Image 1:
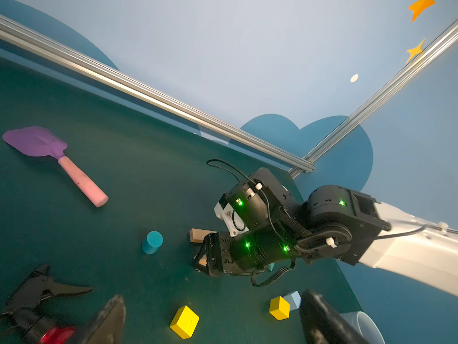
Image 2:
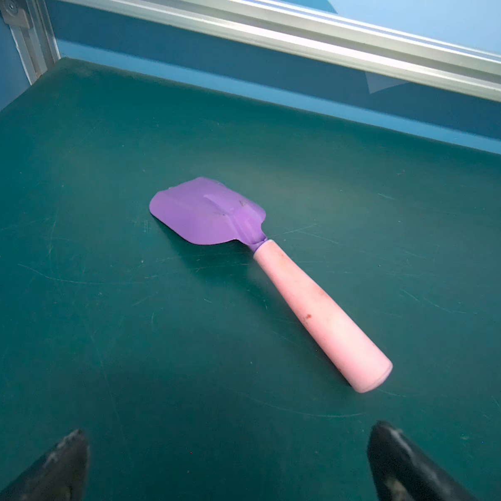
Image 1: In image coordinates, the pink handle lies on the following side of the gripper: left.
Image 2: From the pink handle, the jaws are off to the left as seen in the photo.
